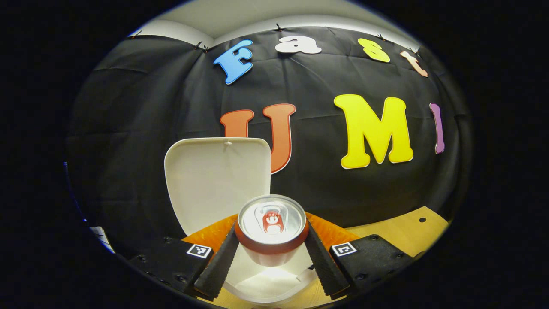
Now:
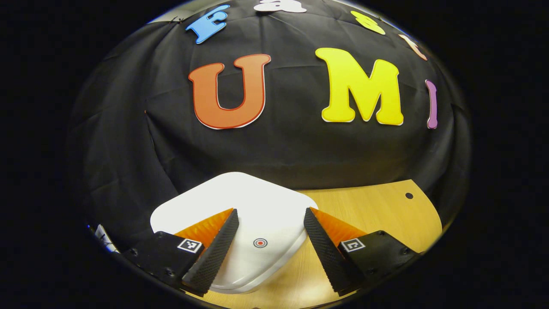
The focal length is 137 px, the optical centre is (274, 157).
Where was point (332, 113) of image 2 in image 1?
[350, 161]
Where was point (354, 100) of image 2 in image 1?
[369, 145]
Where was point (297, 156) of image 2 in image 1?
[319, 201]
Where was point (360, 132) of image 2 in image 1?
[375, 174]
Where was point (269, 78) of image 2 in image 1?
[295, 130]
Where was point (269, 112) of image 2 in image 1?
[295, 162]
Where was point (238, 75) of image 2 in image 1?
[267, 125]
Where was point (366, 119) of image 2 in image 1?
[380, 161]
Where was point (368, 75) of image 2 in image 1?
[379, 118]
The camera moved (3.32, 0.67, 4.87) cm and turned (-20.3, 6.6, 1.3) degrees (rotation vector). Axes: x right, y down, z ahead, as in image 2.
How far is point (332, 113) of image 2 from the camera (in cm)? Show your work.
Match in image 1: (350, 161)
Lens distortion: too large to triangulate
Depth by eye ≈ 36.6 cm
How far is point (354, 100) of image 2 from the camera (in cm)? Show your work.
Match in image 1: (369, 145)
Lens distortion: too large to triangulate
Depth by eye ≈ 33.4 cm
